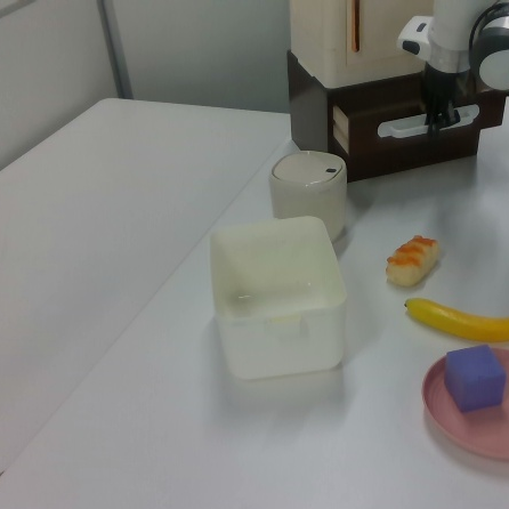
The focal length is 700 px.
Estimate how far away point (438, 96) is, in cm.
121.0
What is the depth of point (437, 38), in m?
1.089
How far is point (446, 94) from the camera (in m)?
1.178
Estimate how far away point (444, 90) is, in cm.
117.2
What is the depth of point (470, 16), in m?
1.031
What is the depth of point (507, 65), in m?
0.973
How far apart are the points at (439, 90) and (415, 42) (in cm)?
9.5
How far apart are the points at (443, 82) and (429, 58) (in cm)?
5.1
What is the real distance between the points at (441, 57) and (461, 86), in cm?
8.6
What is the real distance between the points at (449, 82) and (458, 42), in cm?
8.8
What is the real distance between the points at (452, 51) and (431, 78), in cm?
7.8
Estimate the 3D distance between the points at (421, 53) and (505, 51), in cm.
19.5
